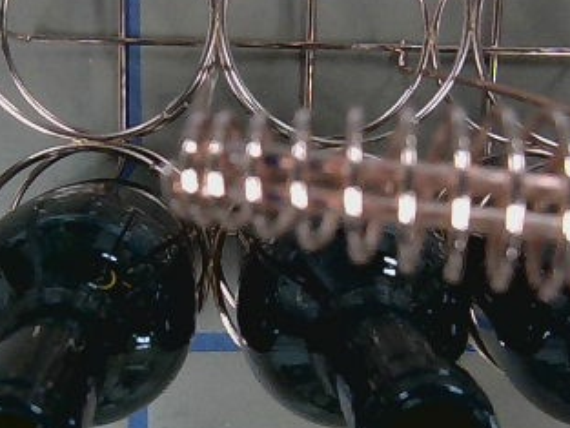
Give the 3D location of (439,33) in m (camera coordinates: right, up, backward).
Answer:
(0.072, 0.084, -0.402)

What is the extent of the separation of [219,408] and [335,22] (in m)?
0.20

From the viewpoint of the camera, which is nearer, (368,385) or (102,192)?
(368,385)

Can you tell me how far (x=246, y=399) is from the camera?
0.42 metres

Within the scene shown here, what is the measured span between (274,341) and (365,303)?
42mm

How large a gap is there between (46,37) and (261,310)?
0.20 meters

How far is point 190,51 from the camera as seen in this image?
39.8 centimetres

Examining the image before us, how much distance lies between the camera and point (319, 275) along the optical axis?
0.796 ft

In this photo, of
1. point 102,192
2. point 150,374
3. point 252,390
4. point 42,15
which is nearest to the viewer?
point 150,374

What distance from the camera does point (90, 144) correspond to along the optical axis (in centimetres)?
36.3

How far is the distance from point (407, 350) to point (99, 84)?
0.26m

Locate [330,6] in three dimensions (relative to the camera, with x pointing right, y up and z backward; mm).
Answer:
(21, 97, -403)

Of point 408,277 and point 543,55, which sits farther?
point 543,55

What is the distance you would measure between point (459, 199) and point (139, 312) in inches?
3.75

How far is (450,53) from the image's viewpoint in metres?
0.41

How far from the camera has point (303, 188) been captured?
0.18 meters

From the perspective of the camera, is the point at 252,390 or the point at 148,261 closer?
the point at 148,261

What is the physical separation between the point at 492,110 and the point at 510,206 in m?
0.24

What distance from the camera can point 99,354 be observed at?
195 mm

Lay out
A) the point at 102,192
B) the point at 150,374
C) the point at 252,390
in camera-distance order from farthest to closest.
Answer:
the point at 252,390, the point at 102,192, the point at 150,374

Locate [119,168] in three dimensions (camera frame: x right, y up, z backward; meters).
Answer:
(-0.078, 0.021, -0.397)

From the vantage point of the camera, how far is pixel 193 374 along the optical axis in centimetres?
41.5

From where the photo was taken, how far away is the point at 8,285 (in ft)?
0.77
